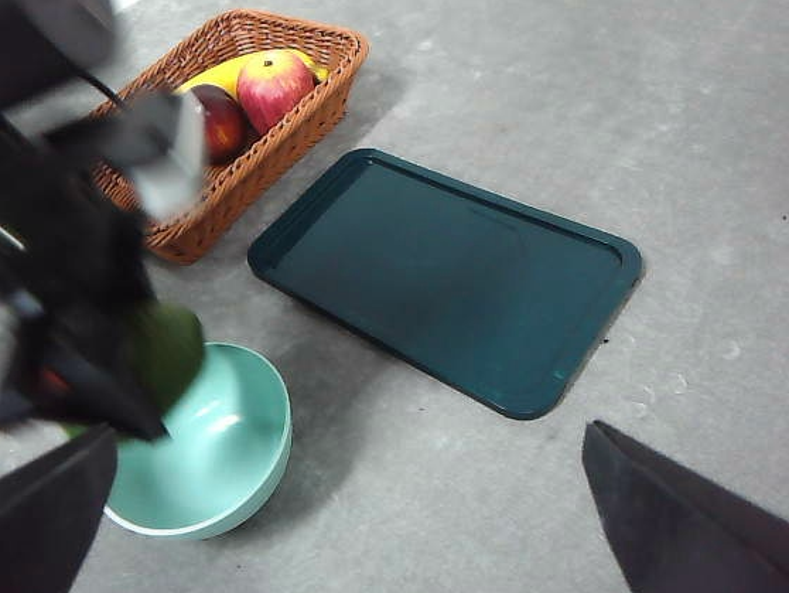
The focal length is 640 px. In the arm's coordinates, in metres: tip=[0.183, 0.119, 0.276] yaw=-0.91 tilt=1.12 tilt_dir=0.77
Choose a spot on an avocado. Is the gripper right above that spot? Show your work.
Avocado: pixel (161, 351)
Where the gripper would land: below the image
Gap right in the image ≈ -0.117 m
Gap up in the image ≈ 0.122 m
Image right, in the arm's axes = (cos(yaw), sin(yaw)) = (cos(-0.91), sin(-0.91)) = (0.614, -0.790)
Image up, in the arm's axes = (-sin(yaw), cos(yaw)) = (0.790, 0.614)
Move = gap right * image right + gap up * image up = -0.117 * (0.614, -0.790) + 0.122 * (0.790, 0.614) = (0.025, 0.167) m
New position = tip + move = (0.183, 0.119) + (0.025, 0.167) = (0.208, 0.286) m
Length of the move = sqrt(0.025^2 + 0.167^2) = 0.169 m
Lined up (within 0.02 m)? 0.169 >= 0.02, so no
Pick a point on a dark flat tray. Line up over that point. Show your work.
Dark flat tray: pixel (443, 275)
Where the gripper would land: below the image
Gap right in the image ≈ 0.020 m
Gap up in the image ≈ 0.265 m
Image right, in the arm's axes = (cos(yaw), sin(yaw)) = (cos(-0.91), sin(-0.91)) = (0.614, -0.790)
Image up, in the arm's axes = (-sin(yaw), cos(yaw)) = (0.790, 0.614)
Move = gap right * image right + gap up * image up = 0.020 * (0.614, -0.790) + 0.265 * (0.790, 0.614) = (0.222, 0.147) m
New position = tip + move = (0.183, 0.119) + (0.222, 0.147) = (0.405, 0.266) m
Length of the move = sqrt(0.222^2 + 0.147^2) = 0.266 m
Lined up already (within 0.02 m)? 0.266 >= 0.02, so no
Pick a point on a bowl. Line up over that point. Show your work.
Bowl: pixel (208, 447)
Where the gripper would land: below the image
Gap right in the image ≈ -0.145 m
Gap up in the image ≈ 0.142 m
Image right, in the arm's axes = (cos(yaw), sin(yaw)) = (cos(-0.91), sin(-0.91)) = (0.614, -0.790)
Image up, in the arm's axes = (-sin(yaw), cos(yaw)) = (0.790, 0.614)
Move = gap right * image right + gap up * image up = -0.145 * (0.614, -0.790) + 0.142 * (0.790, 0.614) = (0.023, 0.202) m
New position = tip + move = (0.183, 0.119) + (0.023, 0.202) = (0.206, 0.321) m
Length of the move = sqrt(0.023^2 + 0.202^2) = 0.203 m
Lined up already (within 0.02 m)? 0.203 >= 0.02, so no
